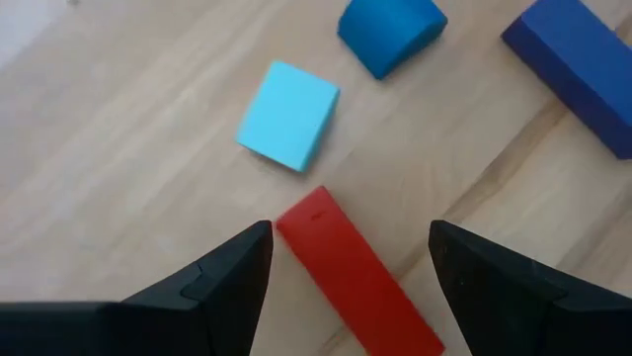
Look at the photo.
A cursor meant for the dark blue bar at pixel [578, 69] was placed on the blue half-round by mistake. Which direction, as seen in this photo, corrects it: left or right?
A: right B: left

A: right

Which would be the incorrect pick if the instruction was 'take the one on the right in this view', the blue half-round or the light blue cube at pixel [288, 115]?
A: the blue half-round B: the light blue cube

B: the light blue cube

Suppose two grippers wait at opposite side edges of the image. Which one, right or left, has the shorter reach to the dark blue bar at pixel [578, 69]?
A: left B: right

B: right

